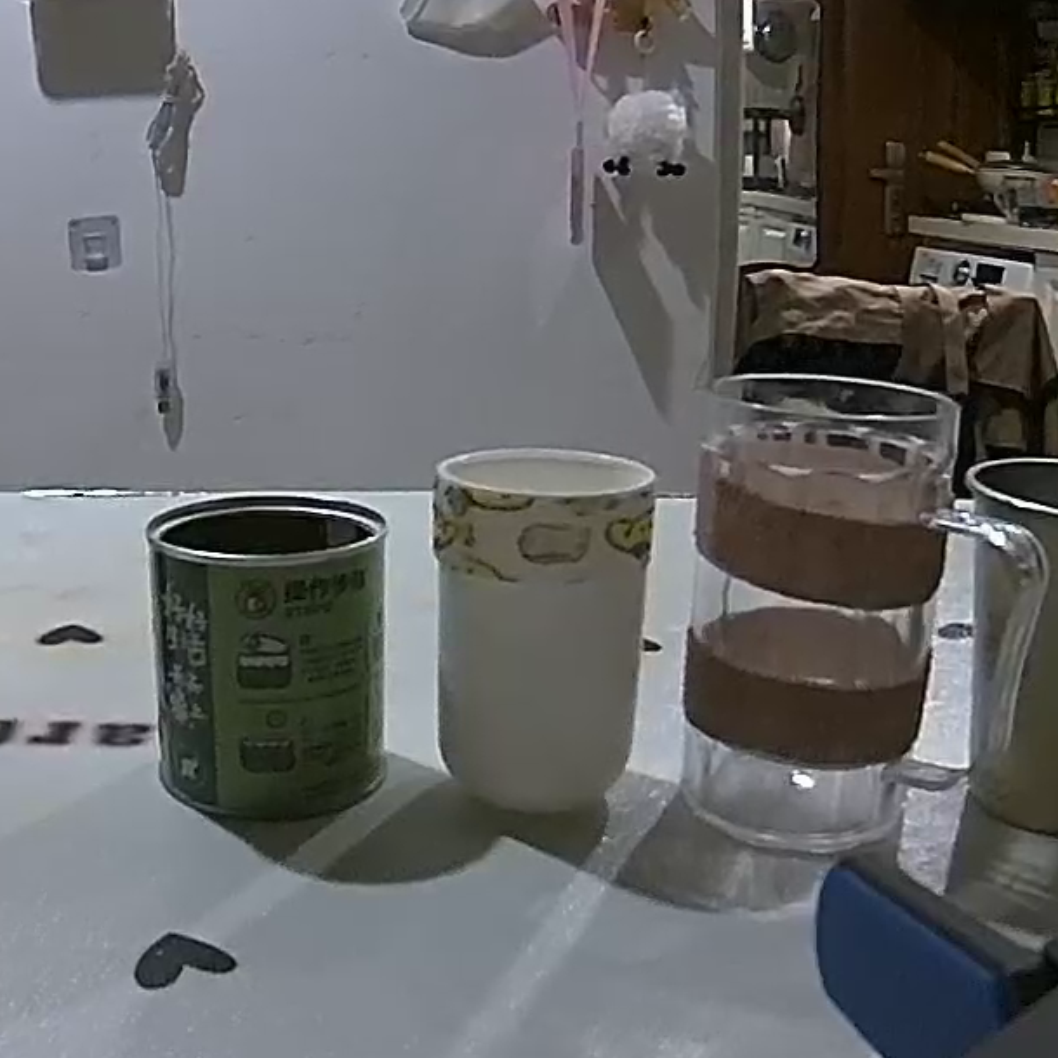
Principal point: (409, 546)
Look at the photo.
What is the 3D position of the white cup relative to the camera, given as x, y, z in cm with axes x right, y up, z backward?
(3.7, -2.2, -35.3)
